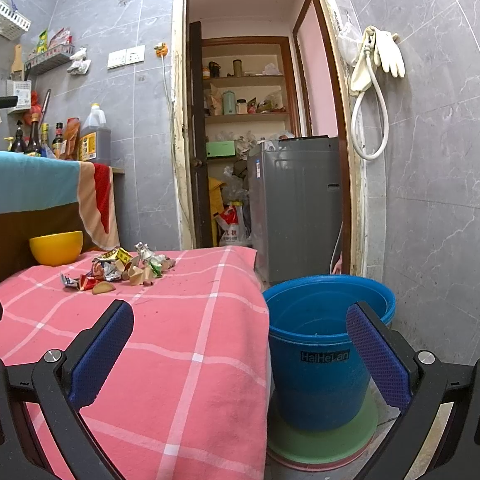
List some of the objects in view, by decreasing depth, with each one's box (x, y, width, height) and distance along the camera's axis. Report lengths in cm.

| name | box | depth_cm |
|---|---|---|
| green box | [206, 141, 29, 17] | 198.6 |
| gray washing machine | [248, 136, 94, 149] | 131.5 |
| dark glass bottle | [52, 122, 11, 36] | 80.6 |
| white rubber glove | [350, 27, 24, 68] | 74.5 |
| plastic oil jug | [78, 103, 33, 62] | 72.2 |
| dark glass bottle | [26, 114, 15, 43] | 68.5 |
| white rubber glove | [374, 29, 31, 49] | 60.1 |
| yellow bowl | [29, 231, 54, 36] | 43.0 |
| blue plastic bucket | [263, 275, 132, 156] | 34.5 |

